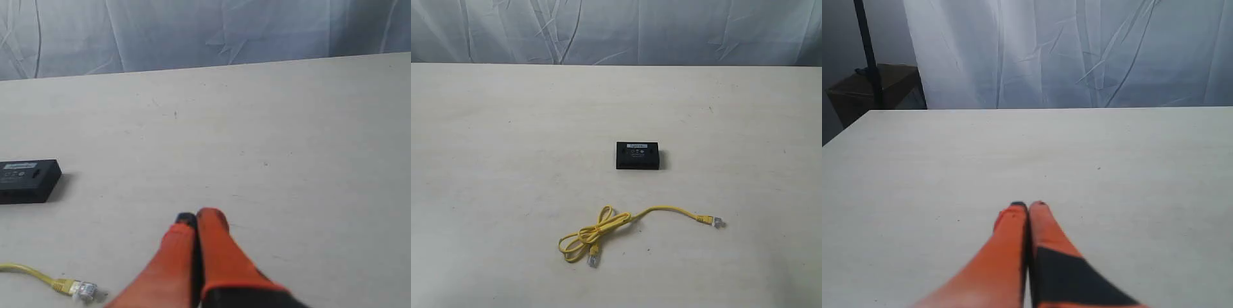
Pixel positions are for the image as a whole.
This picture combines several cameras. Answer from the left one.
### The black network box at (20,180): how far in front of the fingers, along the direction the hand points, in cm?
25.4 centimetres.

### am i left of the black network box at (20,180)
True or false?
False.

